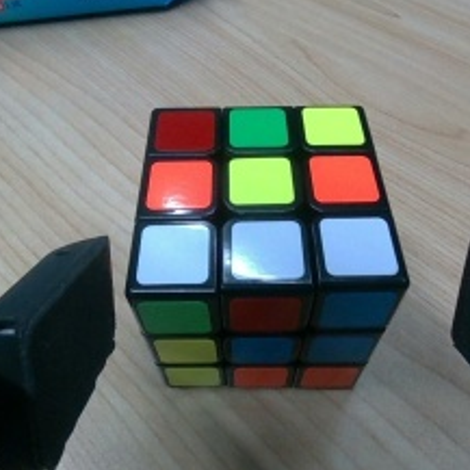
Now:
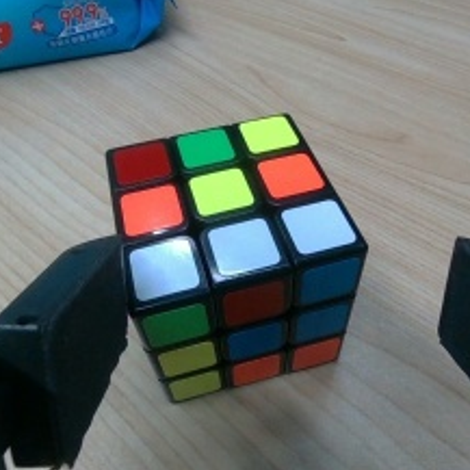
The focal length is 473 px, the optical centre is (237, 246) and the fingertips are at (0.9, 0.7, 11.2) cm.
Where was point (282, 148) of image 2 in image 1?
[344, 145]
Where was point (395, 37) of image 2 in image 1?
[455, 18]
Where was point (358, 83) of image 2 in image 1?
[413, 68]
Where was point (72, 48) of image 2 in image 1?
[101, 1]
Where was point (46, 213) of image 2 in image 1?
[71, 190]
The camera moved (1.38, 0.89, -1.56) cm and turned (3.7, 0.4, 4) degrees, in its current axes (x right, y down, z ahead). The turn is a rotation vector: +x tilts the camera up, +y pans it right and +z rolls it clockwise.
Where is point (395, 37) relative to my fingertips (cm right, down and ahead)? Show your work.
Same point in image 1: (455, 18)
Lens distortion: small
With the camera's turn undone = (455, 18) rotated by (-3.7, -0.4, -4) degrees = (430, 41)
Parallax in x = 430 − 395 = 35 px
Pixels from centre = 430 − 237 = 193 px
Depth = (focal length × move right − pixels from centre × move ahead) / parallax = (473 × 1.38 − 193 × (-1.56)) / 35 = (652.74 − (-301.08)) / 35 = 953.82 / 35 = 27.3 cm
Right of the camera = (x − centre x) × depth / focal length = (395 − 237) × 27.3 / 473 = 9.1 cm
Down from the camera = (y − centre y) × depth / focal length = (37 − 246) × 27.3 / 473 = -12.1 cm
From the fingertips = (right, down, depth) − fingertips = (9.1, -12.1, 27.3) − (0.9, 0.7, 11.2) = (8.2, -12.8, 16.1) cm
Between the fingers? no
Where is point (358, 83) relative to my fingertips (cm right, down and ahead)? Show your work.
Same point in image 1: (413, 68)
Lens distortion: small
With the camera's turn undone = (413, 68) rotated by (-3.7, -0.4, -4) degrees = (394, 91)
Parallax in x = 394 − 358 = 36 px
Pixels from centre = 394 − 237 = 157 px
Depth = (focal length × move right − pixels from centre × move ahead) / parallax = (473 × 1.38 − 157 × (-1.56)) / 36 = (652.74 − (-244.92)) / 36 = 897.66 / 36 = 24.9 cm
Right of the camera = (x − centre x) × depth / focal length = (358 − 237) × 24.9 / 473 = 6.4 cm
Down from the camera = (y − centre y) × depth / focal length = (83 − 246) × 24.9 / 473 = -8.6 cm
From the fingertips = (right, down, depth) − fingertips = (6.4, -8.6, 24.9) − (0.9, 0.7, 11.2) = (5.5, -9.3, 13.7) cm
Between the fingers? no
